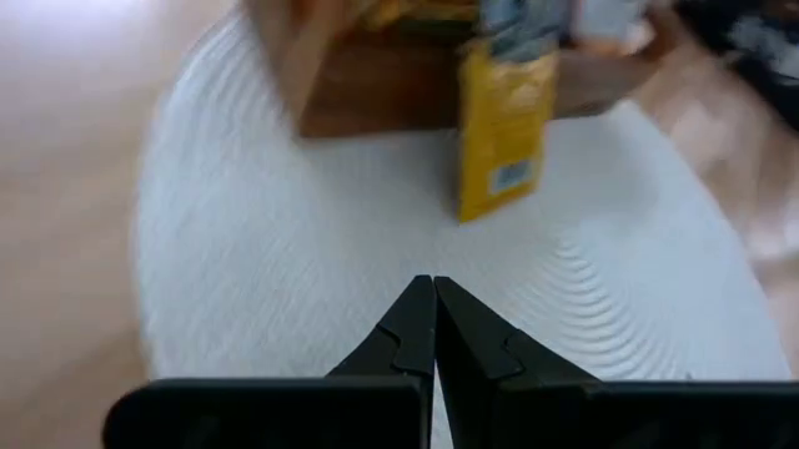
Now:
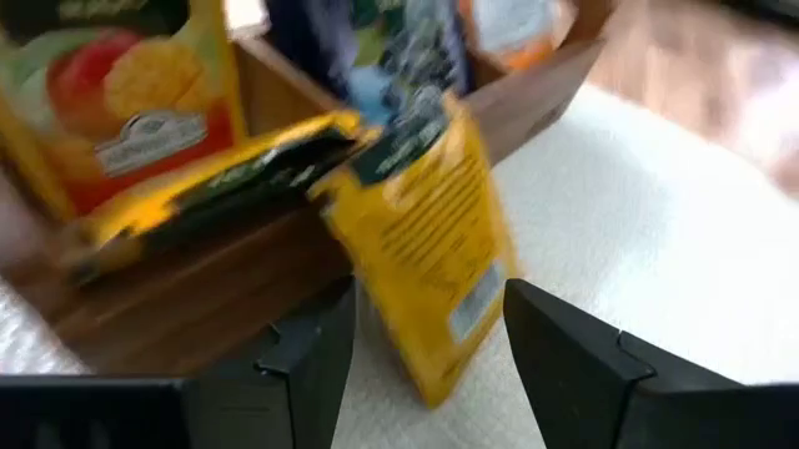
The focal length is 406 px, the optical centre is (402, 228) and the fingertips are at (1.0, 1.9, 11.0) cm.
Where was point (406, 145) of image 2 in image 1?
[520, 49]
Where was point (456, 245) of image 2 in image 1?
[518, 128]
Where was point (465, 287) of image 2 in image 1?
[507, 160]
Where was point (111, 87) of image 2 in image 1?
out of view
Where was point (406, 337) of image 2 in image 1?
[467, 169]
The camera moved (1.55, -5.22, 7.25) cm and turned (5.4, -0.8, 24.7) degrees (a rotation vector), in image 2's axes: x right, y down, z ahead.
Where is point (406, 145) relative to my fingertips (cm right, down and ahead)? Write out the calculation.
Match in image 1: (520, 49)
Lens distortion: small
Corrected for the turn = (520, 49) rotated by (-5.4, 0.8, -24.7) degrees = (447, 59)
Disparity in y = 59 - 145 = -86 px
Pixels from centre = 59 - 228 = -169 px
Depth = (focal length * move down - pixels from centre * move ahead) / disparity = (406 * (-5.22) - (-169) * 7.25) / (-86) = (-2119.32 - (-1225.25)) / (-86) = -894.07 / (-86) = 10.4 cm
Right of the camera = (x - centre x) * depth / focal length = (406 - 402) * 10.4 / 406 = 0.1 cm
Down from the camera = (y - centre y) * depth / focal length = (145 - 228) * 10.4 / 406 = -2.1 cm
Offset = (right, down, depth) - fingertips = (0.1, -2.1, 10.4) - (1.0, 1.9, 11.0) = (-0.9, -4.0, -0.6) cm
If I closed now, would that point be between the fingertips? no
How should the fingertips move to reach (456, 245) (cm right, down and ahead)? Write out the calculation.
Match in image 1: (518, 128)
Lens distortion: small
Corrected for the turn = (518, 128) rotated by (-5.4, 0.8, -24.7) degrees = (478, 127)
Disparity in y = 127 - 245 = -118 px
Pixels from centre = 127 - 228 = -101 px
Depth = (focal length * move down - pixels from centre * move ahead) / disparity = (406 * (-5.22) - (-101) * 7.25) / (-118) = (-2119.32 - (-732.25)) / (-118) = -1387.07 / (-118) = 11.8 cm
Right of the camera = (x - centre x) * depth / focal length = (456 - 402) * 11.8 / 406 = 1.6 cm
Down from the camera = (y - centre y) * depth / focal length = (245 - 228) * 11.8 / 406 = 0.5 cm
Offset = (right, down, depth) - fingertips = (1.6, 0.5, 11.8) - (1.0, 1.9, 11.0) = (0.6, -1.4, 0.8) cm
If I closed now, would that point be between the fingertips? maybe
